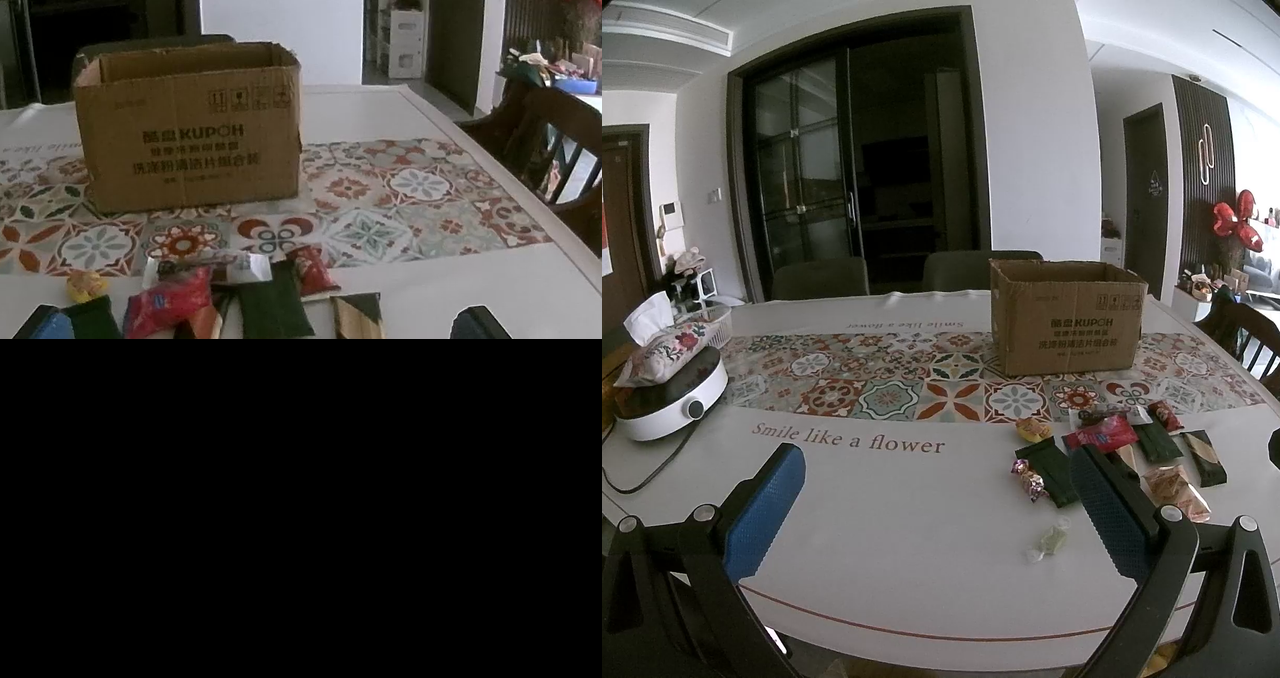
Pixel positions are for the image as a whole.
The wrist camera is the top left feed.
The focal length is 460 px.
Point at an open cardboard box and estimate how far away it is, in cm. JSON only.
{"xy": [189, 136], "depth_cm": 46.1}
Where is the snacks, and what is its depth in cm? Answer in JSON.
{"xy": [249, 329], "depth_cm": 32.4}
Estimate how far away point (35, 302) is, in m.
0.357
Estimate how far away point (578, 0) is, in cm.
216.6
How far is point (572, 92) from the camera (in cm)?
213.2
